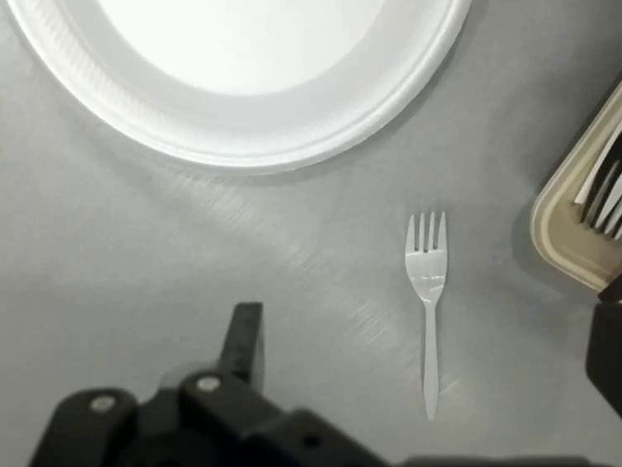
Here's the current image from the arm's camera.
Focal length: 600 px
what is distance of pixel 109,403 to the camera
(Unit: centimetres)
approximately 10.7 centimeters
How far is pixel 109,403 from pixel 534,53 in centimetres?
approximately 27.5 centimeters
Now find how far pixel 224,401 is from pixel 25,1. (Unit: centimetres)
approximately 25.7 centimeters
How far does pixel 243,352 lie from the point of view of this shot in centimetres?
approximately 12.9 centimeters
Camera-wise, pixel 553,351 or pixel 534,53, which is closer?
pixel 534,53
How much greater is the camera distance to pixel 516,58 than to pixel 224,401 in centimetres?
approximately 19.7 centimeters
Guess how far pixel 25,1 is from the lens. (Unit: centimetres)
approximately 28.9 centimeters
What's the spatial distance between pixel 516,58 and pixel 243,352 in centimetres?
approximately 24.2 centimeters
